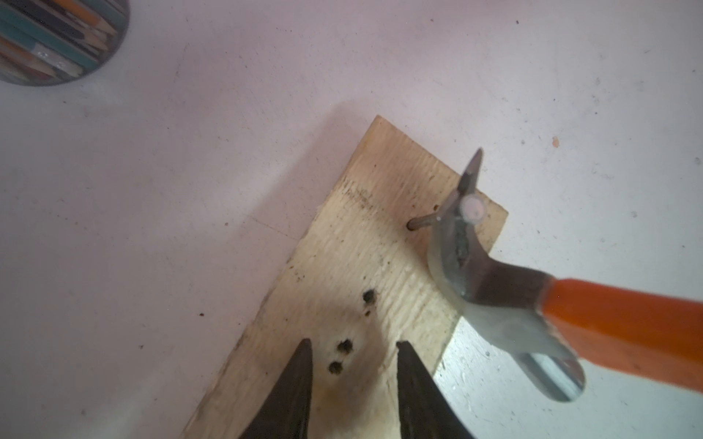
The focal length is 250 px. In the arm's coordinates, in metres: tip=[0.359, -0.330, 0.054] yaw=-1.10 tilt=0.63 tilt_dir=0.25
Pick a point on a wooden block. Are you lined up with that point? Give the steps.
Wooden block: at (357, 252)
Spot straight below the gripper: (350, 348)
Gap right in the image: about 0.003 m
Gap up in the image: about 0.037 m
Image right, in the arm's axes = (cos(yaw), sin(yaw)) = (cos(-1.10), sin(-1.10)) = (0.454, -0.891)
Image up, in the arm's axes = (-sin(yaw), cos(yaw)) = (0.891, 0.454)
Move = gap right * image right + gap up * image up = 0.003 * (0.454, -0.891) + 0.037 * (0.891, 0.454) = (0.034, 0.014) m
Target = tip + move = (0.359, -0.330) + (0.034, 0.014) = (0.393, -0.316) m
Length of the move = sqrt(0.034^2 + 0.014^2) = 0.037 m
Lined up (within 0.02 m)? 0.037 >= 0.02, so no
